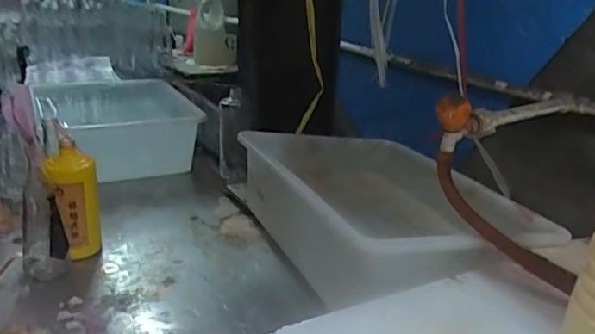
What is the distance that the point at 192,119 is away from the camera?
1.10 meters

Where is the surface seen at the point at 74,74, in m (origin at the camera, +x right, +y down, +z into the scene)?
(-0.528, -0.219, 1.225)

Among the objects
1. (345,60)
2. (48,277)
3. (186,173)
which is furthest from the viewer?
(186,173)

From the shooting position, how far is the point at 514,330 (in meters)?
0.59

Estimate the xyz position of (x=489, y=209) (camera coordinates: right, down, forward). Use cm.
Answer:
(32.4, 7.2, 87.5)

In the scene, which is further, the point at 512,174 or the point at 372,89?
the point at 372,89

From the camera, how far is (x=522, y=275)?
0.72 m

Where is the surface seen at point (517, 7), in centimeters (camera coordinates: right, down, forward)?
(38.8, -28.2, 91.2)

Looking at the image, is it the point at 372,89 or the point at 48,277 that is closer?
the point at 48,277

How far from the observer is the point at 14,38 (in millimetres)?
1200

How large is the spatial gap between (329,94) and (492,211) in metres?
0.43

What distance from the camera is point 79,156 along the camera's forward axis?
0.77 metres

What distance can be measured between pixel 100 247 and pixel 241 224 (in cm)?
27.3

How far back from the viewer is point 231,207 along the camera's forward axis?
1.07 m

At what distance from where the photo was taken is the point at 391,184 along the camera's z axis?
997 mm

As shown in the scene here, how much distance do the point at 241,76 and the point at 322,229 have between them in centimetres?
83.1

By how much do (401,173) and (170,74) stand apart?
711mm

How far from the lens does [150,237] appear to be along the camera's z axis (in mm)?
937

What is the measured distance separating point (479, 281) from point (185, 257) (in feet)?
1.59

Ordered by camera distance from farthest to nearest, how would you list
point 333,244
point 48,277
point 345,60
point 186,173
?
point 186,173, point 345,60, point 48,277, point 333,244

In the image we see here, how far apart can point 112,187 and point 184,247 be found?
250mm

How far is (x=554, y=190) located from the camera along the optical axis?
3.140 ft

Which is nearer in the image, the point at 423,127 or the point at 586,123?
the point at 586,123
